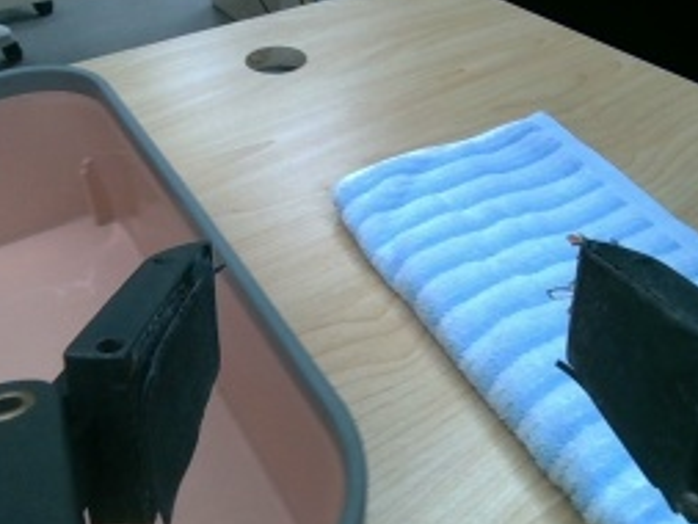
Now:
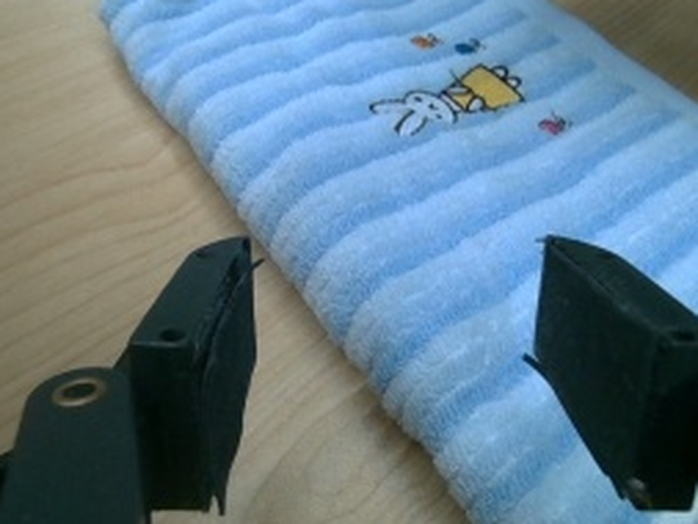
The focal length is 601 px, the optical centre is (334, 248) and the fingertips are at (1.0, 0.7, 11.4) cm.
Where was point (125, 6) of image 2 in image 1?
[356, 198]
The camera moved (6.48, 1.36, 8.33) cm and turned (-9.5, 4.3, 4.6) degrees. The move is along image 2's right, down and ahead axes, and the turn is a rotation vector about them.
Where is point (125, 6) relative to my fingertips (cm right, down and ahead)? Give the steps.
In image 1: (356, 198)
Lens distortion: small
Without the rotation = (356, 198) rotated by (9.5, -4.3, -4.6) degrees = (303, 95)
Parallax in x = 303 - 125 = 178 px
Pixels from centre = 303 - 334 = -31 px
Depth = (focal length * move right - pixels from centre * move ahead) / parallax = (601 * 6.48 - (-31) * 8.33) / 178 = (3894.48 - (-258.23)) / 178 = 4152.71 / 178 = 23.3 cm
Right of the camera ≈ -8.2 cm
Down from the camera ≈ -9.5 cm
Offset = (right, down, depth) - fingertips = (-8.2, -9.5, 23.3) - (1.0, 0.7, 11.4) = (-9.2, -10.2, 11.9) cm
Between the fingers? no
